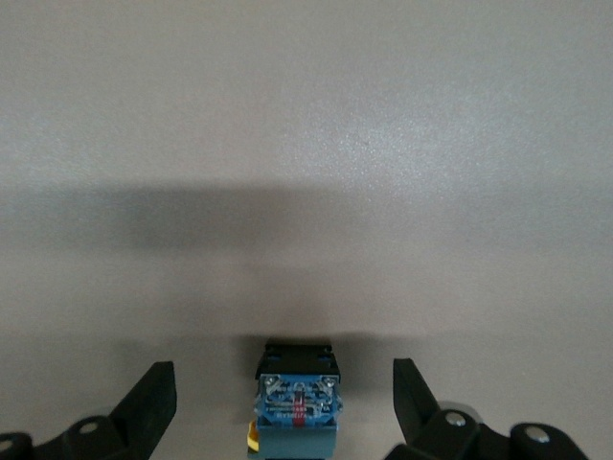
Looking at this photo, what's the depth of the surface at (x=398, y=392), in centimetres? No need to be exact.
approximately 14 cm

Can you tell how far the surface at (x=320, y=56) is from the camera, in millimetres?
approximately 155 mm

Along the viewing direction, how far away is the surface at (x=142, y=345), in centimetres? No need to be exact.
approximately 17 cm

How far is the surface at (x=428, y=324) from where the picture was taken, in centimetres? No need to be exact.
approximately 17 cm

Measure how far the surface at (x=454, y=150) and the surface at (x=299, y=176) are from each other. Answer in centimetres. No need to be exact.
approximately 7 cm

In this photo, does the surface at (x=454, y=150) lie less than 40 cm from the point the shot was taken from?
yes

